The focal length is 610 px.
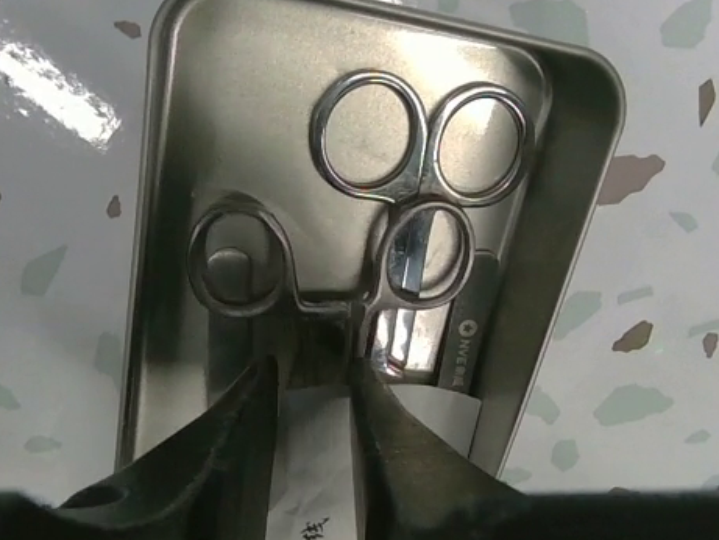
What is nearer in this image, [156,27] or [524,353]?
[156,27]

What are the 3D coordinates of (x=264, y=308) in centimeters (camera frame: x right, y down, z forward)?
(-2.3, 0.9, 14.5)

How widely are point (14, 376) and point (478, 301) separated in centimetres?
11.7

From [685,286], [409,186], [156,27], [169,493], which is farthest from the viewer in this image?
[685,286]

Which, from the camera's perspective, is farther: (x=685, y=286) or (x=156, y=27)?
(x=685, y=286)

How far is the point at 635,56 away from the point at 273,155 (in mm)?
86

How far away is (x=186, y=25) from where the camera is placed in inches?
4.79

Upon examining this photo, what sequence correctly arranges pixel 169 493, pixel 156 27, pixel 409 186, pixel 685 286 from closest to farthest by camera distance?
pixel 169 493
pixel 156 27
pixel 409 186
pixel 685 286

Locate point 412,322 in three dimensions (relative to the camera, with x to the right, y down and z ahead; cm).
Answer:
(1.4, 1.3, 15.7)

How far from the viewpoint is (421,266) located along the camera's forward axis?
148 millimetres

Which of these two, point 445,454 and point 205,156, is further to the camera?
point 205,156

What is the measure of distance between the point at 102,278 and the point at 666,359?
155mm

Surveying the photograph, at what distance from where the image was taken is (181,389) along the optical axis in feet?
0.51

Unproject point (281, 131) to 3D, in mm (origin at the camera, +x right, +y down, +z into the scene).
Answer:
(-17, -30, 133)

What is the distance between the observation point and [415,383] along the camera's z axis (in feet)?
0.54

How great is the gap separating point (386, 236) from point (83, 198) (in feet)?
0.22

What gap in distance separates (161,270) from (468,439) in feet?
0.32

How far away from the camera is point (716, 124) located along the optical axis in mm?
150

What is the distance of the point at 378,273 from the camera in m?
0.15

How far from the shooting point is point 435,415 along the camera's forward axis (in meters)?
0.17

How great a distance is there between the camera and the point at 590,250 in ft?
0.52

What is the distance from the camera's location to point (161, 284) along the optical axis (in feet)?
0.47

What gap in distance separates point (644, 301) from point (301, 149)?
10.3cm
